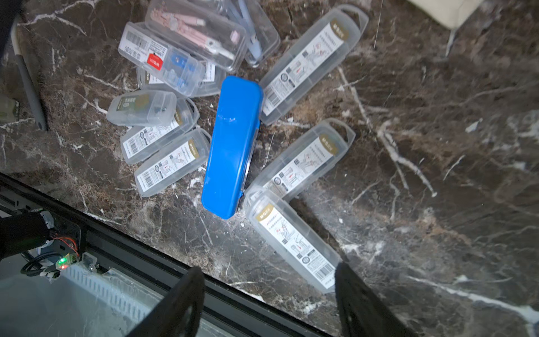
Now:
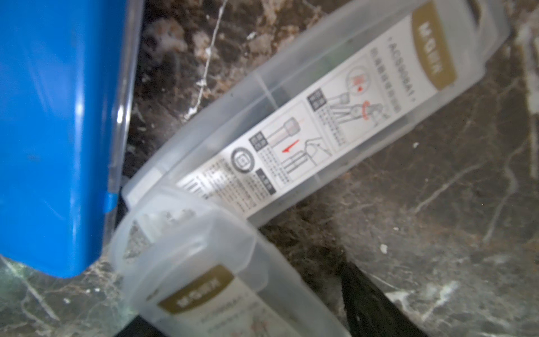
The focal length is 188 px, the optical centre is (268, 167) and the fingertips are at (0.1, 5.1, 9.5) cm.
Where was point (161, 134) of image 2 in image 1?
[254, 174]
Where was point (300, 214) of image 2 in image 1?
[302, 203]
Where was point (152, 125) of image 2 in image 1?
[251, 171]
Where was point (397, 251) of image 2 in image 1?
[348, 222]
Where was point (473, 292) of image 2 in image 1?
[394, 248]
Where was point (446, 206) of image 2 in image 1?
[366, 201]
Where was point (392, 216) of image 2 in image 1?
[341, 205]
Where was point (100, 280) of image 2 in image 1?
[229, 228]
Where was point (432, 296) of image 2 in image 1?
[372, 249]
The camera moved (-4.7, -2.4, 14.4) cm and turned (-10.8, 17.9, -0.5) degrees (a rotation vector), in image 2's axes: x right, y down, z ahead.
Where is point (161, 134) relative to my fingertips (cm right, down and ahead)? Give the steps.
In image 1: (254, 174)
Lens distortion: small
With the camera's turn undone = (254, 174) rotated by (10.8, -17.9, 0.5) degrees = (191, 137)
Disparity in x = 191 − 161 = 30 px
Pixels from centre = 191 − 268 = -77 px
Depth = (focal length × move right − pixels from centre × move ahead) / disparity = (188 × (-4.7) − (-77) × 14.4) / 30 = (-883.6 − (-1108.8)) / 30 = 225.2 / 30 = 7.5 cm
Right of the camera = (x − centre x) × depth / focal length = (161 − 268) × 7.5 / 188 = -4.3 cm
Down from the camera = (y − centre y) × depth / focal length = (134 − 167) × 7.5 / 188 = -1.3 cm
From the fingertips = (right, down, depth) − fingertips = (-4.3, -1.3, 7.5) − (0.1, 5.1, 9.5) = (-4.4, -6.4, -2.0) cm
Would closing now pinch that exact spot? no
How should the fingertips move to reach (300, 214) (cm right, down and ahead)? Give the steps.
In image 1: (302, 203)
Lens distortion: small
With the camera's turn undone = (302, 203) rotated by (10.8, -17.9, 0.5) degrees = (242, 167)
Disparity in x = 242 − 300 = -58 px
Pixels from centre = 242 − 268 = -26 px
Depth = (focal length × move right − pixels from centre × move ahead) / disparity = (188 × (-4.7) − (-26) × 14.4) / (-58) = (-883.6 − (-374.4)) / (-58) = -509.2 / (-58) = 8.8 cm
Right of the camera ≈ 1.5 cm
Down from the camera ≈ 2.0 cm
From the fingertips = (right, down, depth) − fingertips = (1.5, 2.0, 8.8) − (0.1, 5.1, 9.5) = (1.4, -3.1, -0.7) cm
Would closing now pinch that exact spot? no
